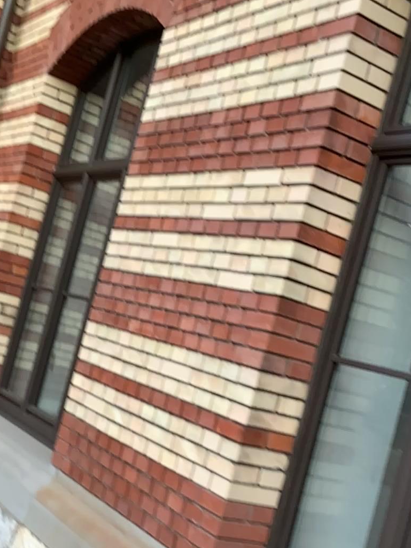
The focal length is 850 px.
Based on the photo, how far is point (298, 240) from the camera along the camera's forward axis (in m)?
3.19

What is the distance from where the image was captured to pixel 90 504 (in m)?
3.86

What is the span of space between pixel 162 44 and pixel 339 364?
2096mm

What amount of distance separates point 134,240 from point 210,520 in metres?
1.52

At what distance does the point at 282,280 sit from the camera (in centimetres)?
320

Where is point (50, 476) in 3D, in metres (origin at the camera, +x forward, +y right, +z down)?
(4.38, -0.81, 1.06)

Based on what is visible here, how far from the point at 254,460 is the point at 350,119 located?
130 cm

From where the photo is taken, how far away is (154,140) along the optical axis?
425 cm

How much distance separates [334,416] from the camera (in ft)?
11.0

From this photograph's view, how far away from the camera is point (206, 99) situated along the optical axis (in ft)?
12.9

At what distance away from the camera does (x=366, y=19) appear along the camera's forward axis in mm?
3251

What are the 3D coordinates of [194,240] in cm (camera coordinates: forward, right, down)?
(371, -5, -15)

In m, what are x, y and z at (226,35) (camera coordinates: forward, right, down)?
(3.95, 0.09, -1.08)

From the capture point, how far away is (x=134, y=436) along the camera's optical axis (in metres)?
3.70

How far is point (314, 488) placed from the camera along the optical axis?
333cm
